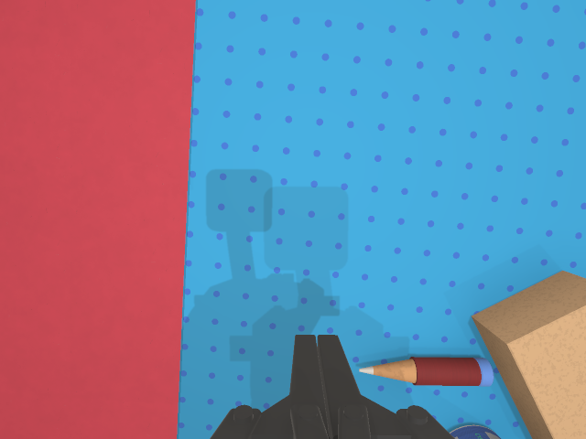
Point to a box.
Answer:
[542, 353]

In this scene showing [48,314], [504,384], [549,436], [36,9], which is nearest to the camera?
[549,436]

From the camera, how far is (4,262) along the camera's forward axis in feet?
3.872

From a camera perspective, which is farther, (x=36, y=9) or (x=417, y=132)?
(x=36, y=9)

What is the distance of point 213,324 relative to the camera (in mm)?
255

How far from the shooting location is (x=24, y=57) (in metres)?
1.098

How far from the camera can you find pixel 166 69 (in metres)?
1.103

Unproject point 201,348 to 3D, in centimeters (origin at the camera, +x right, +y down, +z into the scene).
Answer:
(-6.7, 9.5, 25.7)

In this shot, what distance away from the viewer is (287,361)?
25.9cm

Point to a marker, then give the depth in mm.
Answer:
(437,371), 241 mm

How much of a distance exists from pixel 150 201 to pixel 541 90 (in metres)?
1.119

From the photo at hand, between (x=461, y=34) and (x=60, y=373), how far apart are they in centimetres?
151.6

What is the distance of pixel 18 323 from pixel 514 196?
150.8 centimetres

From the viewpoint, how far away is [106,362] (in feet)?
4.022

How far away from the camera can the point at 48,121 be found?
1.123 m

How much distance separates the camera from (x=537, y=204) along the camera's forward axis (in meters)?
0.244

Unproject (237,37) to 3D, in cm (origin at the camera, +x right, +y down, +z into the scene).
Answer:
(-3.6, -11.9, 23.0)

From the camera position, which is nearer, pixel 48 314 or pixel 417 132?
pixel 417 132

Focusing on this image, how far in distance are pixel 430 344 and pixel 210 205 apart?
189mm
